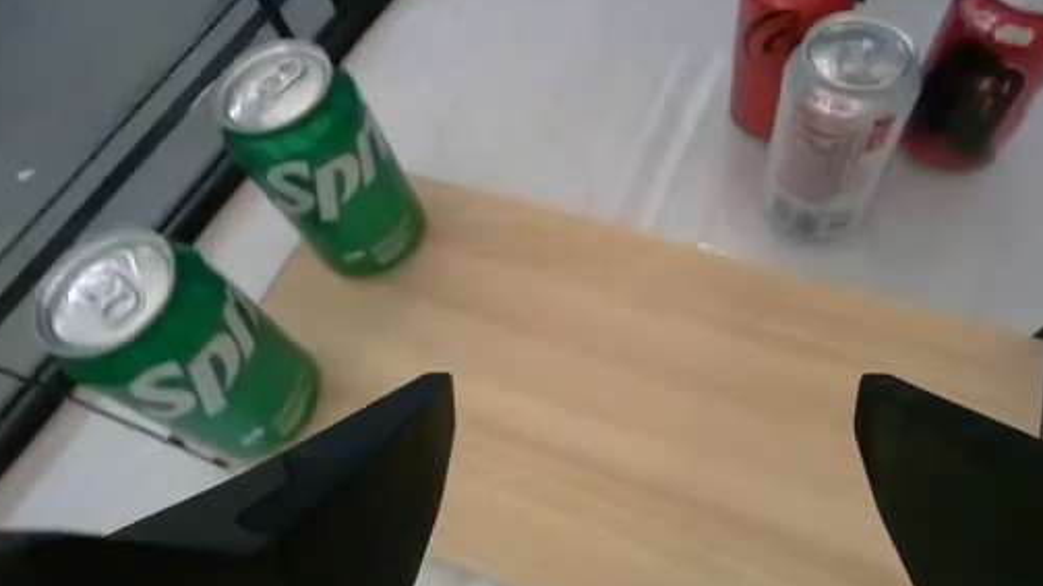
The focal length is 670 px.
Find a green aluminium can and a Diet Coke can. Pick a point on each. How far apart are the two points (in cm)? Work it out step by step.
Green aluminium can: at (158, 334), depth ~ 24.8 cm
Diet Coke can: at (851, 73), depth ~ 33.5 cm
Difference across the image ~ 32.0 cm
Depth difference = 33.5 - 24.8 = 8.7 cm
Straight-line distance = sqrt(difference across the image**2 + depth difference**2) = sqrt(32.0**2 + 8.7**2) = 33.2 cm
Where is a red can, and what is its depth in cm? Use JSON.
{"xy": [1008, 34], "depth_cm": 34.7}
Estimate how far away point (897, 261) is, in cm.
41.3
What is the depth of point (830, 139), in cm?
34.3
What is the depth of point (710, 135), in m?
0.482
